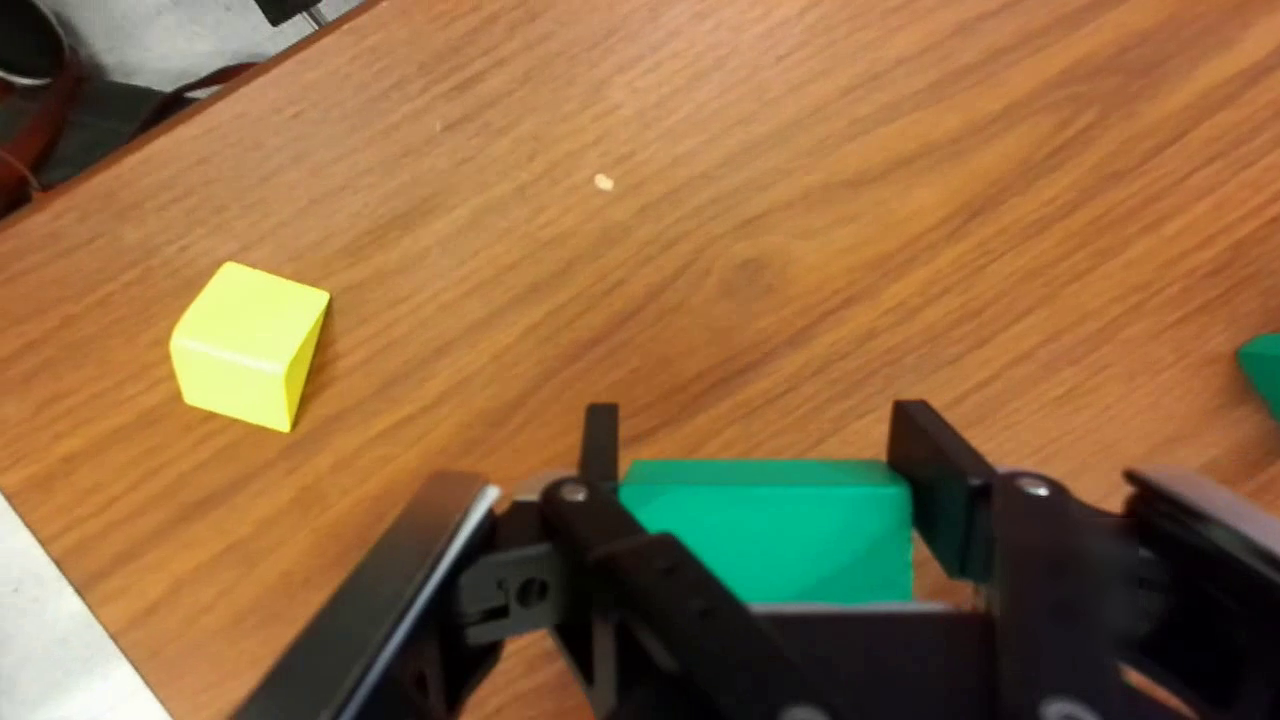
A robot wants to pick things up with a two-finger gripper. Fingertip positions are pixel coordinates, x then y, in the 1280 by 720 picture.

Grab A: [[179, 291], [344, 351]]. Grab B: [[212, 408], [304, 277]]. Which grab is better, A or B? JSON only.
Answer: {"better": "A", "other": "slips"}

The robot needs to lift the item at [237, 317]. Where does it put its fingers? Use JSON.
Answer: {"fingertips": [[158, 322], [349, 378]]}

